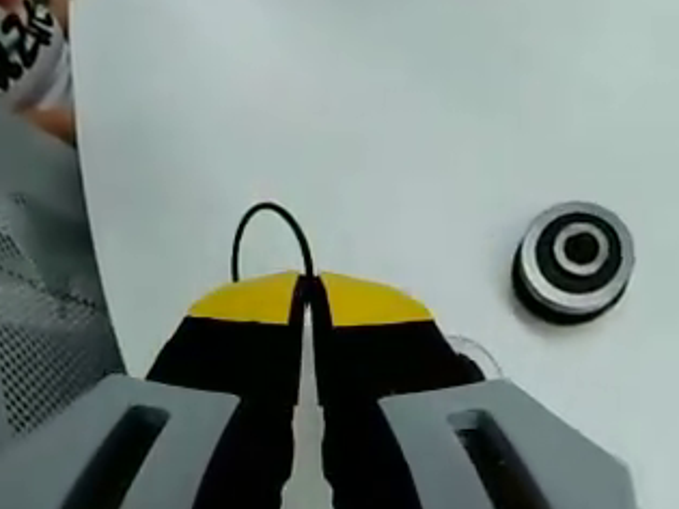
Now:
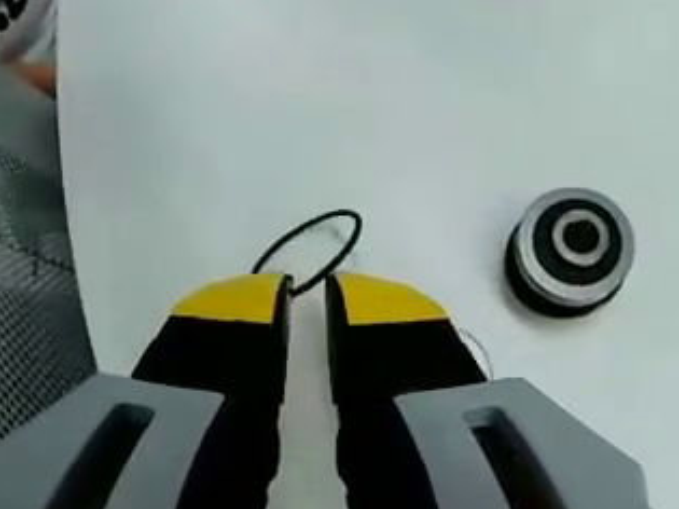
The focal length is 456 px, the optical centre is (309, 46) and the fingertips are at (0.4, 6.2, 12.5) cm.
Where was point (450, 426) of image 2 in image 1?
[435, 428]
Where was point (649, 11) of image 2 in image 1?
[642, 18]
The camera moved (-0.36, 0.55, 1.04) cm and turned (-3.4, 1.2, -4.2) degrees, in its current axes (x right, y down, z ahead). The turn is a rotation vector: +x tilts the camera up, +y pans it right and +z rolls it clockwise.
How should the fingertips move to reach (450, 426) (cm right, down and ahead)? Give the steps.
Same point in image 1: (435, 428)
Lens distortion: too large to triangulate
Depth by eye: about 4.4 cm
Right of the camera: about 1.9 cm
Down from the camera: about 5.2 cm
Offset = (right, down, depth) - fingertips = (1.9, 5.2, 4.4) - (0.4, 6.2, 12.5) = (1.5, -1.0, -8.1) cm
Between the fingers? no
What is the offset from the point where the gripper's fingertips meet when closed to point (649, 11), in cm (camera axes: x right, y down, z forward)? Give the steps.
Same point in image 1: (642, 18)
Lens distortion: too large to triangulate
Depth by eye: about 21.6 cm
Right of the camera: about 20.3 cm
Down from the camera: about -2.1 cm
Offset = (right, down, depth) - fingertips = (20.3, -2.1, 21.6) - (0.4, 6.2, 12.5) = (19.9, -8.3, 9.1) cm
Between the fingers? no
